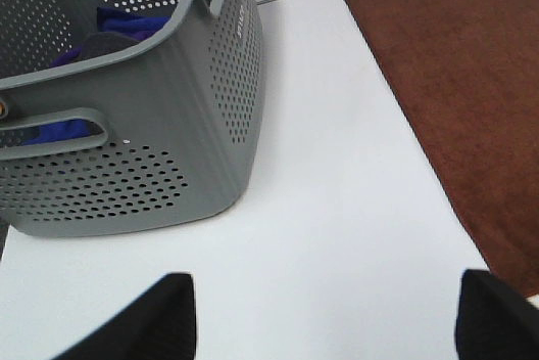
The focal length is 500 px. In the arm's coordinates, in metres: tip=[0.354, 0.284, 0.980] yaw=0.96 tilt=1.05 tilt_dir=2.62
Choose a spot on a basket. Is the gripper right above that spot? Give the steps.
Basket: at (152, 154)
Going straight down, the gripper lands: below the picture
Gap right in the picture ≈ -0.150 m
Gap up in the picture ≈ 0.198 m
Picture right, in the arm's axes = (cos(yaw), sin(yaw)) = (cos(0.96), sin(0.96)) = (0.574, 0.819)
Picture up, in the arm's axes = (-sin(yaw), cos(yaw)) = (-0.819, 0.574)
Move = gap right * picture right + gap up * picture up = -0.150 * (0.574, 0.819) + 0.198 * (-0.819, 0.574) = (-0.248, -0.009) m
Goal = tip + move = (0.354, 0.284) + (-0.248, -0.009) = (0.106, 0.275) m
Distance to move = sqrt((-0.248)^2 + (-0.009)^2) = 0.248 m
Lined up (within 0.02 m)? 0.248 >= 0.02, so no
